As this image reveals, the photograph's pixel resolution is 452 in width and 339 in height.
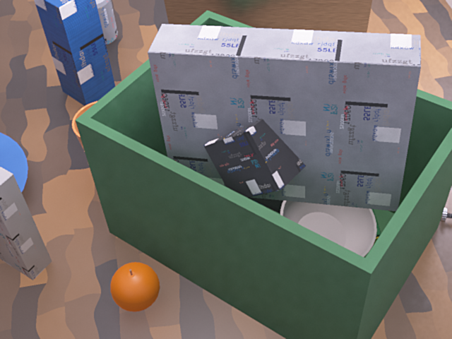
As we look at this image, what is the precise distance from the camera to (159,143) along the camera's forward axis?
897 mm

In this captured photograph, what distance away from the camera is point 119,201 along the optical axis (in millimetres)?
819

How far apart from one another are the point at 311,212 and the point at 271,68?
0.233m

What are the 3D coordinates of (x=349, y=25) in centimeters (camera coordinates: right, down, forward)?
(19.3, -22.5, 100.1)

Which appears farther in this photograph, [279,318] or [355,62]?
[279,318]

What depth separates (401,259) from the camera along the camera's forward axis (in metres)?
0.713

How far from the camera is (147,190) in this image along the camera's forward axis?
0.749 metres

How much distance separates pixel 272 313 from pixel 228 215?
0.523 feet

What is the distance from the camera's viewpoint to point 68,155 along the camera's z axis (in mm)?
1015

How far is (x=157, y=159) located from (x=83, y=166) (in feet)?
1.100

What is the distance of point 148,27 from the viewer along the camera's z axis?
4.049 feet

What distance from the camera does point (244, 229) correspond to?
0.674m

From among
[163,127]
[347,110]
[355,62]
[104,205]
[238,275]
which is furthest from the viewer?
[104,205]

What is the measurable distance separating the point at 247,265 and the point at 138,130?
0.243 meters

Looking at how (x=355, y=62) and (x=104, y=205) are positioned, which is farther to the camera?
(x=104, y=205)

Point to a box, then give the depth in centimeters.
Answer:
(300, 97), 63.8 centimeters

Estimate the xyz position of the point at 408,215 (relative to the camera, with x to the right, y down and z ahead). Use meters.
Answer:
(0.180, 0.046, 0.628)

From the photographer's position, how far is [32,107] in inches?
43.09
